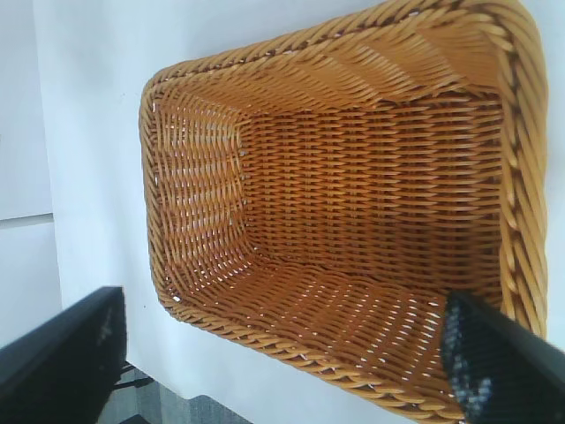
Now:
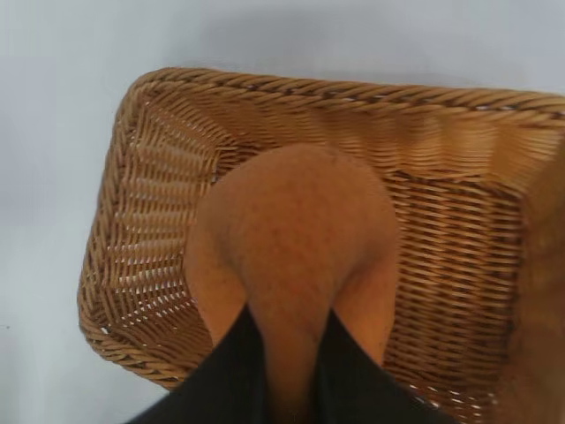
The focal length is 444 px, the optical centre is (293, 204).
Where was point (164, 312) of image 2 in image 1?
[224, 276]
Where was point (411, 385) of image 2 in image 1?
[432, 303]
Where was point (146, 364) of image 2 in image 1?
[202, 319]
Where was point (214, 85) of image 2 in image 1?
[193, 75]
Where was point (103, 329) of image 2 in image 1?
[175, 298]
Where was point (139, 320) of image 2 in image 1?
[203, 286]
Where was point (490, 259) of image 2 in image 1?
[482, 165]
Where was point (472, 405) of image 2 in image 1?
hidden
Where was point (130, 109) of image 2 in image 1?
[146, 116]
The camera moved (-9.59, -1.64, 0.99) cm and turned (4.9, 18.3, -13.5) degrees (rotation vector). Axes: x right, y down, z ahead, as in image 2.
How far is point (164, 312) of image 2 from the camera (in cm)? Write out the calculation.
Same point in image 1: (224, 276)
Lens distortion: small
Without the rotation = (224, 276) rotated by (-4.9, -18.3, 13.5) degrees = (41, 288)
Shift in x = 41 − 164 = -123 px
Pixels from centre = 41 − 293 = -252 px
Depth = (focal length × move right − pixels from centre × move ahead) ÷ shift = (444 × (-9.59) − (-252) × 0.99) ÷ (-123) = (-4257.96 − (-249.48)) ÷ (-123) = -4008.48 ÷ (-123) = 32.6 cm
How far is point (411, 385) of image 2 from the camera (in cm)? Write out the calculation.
Same point in image 1: (432, 303)
Lens distortion: small
Without the rotation = (432, 303) rotated by (-4.9, -18.3, 13.5) degrees = (258, 352)
Shift in x = 258 − 411 = -153 px
Pixels from centre = 258 − 293 = -35 px
Depth = (focal length × move right − pixels from centre × move ahead) ÷ shift = (444 × (-9.59) − (-35) × 0.99) ÷ (-153) = (-4257.96 − (-34.65)) ÷ (-153) = -4223.31 ÷ (-153) = 27.6 cm
